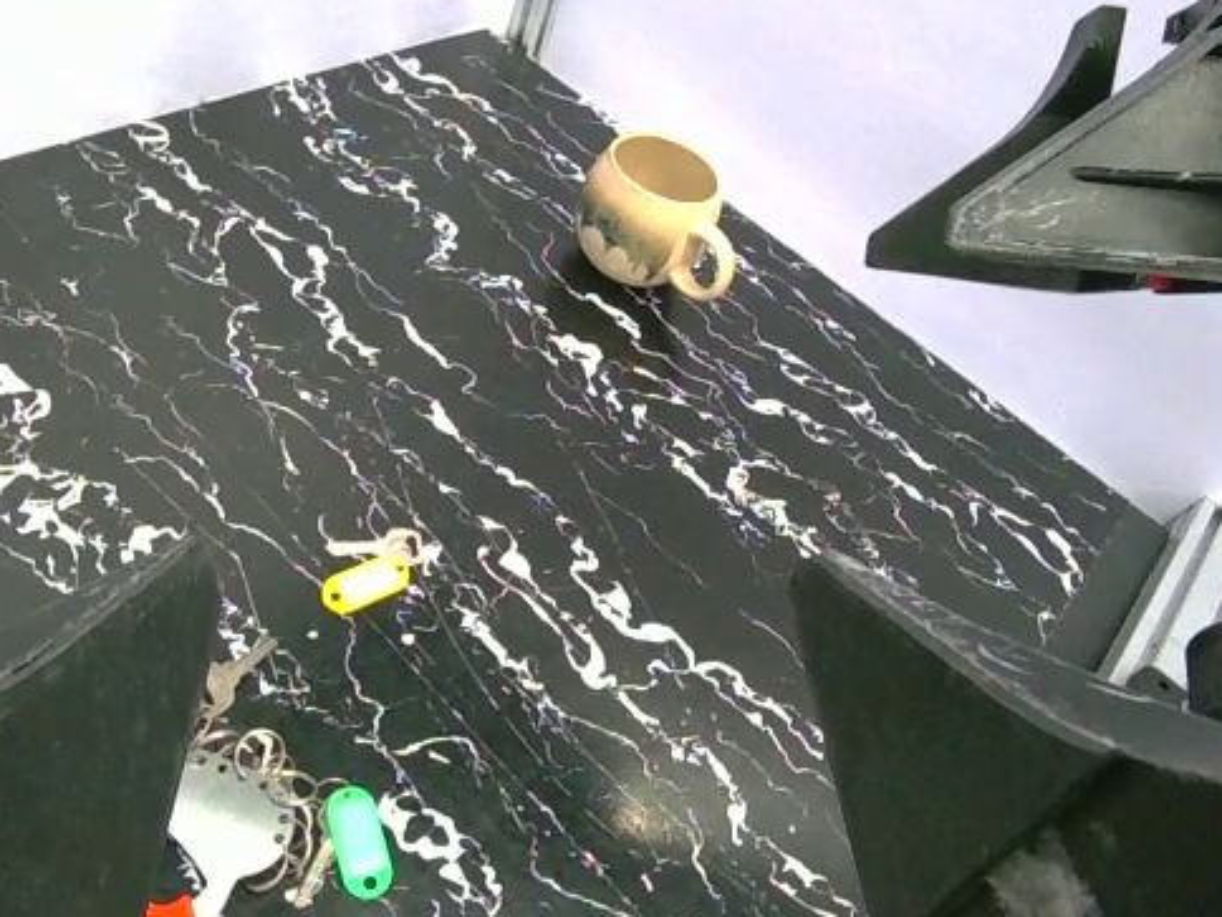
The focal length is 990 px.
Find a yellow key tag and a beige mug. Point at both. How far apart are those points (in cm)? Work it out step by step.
Yellow key tag: at (377, 579), depth ≈ 52.6 cm
Beige mug: at (667, 218), depth ≈ 67.9 cm
Offset in the image plane ≈ 28.9 cm
Depth offset = 67.9 − 52.6 = 15.3 cm
Total distance = √(offset in the image plane² + depth offset²) = √(28.9² + 15.3²) = 32.7 cm
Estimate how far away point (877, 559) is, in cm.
63.4
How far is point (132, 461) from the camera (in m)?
0.540
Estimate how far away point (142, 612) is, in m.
0.117
